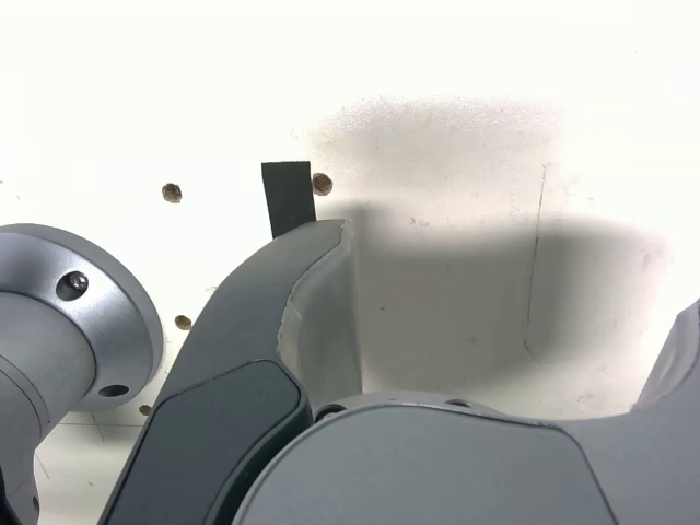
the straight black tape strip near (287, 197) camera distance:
177 millimeters
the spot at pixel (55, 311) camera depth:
184 millimeters
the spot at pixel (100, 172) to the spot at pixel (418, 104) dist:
134 millimeters
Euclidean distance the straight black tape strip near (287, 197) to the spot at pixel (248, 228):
23 millimeters
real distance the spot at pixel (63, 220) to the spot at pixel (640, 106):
239 millimeters
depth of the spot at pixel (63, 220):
191 millimeters
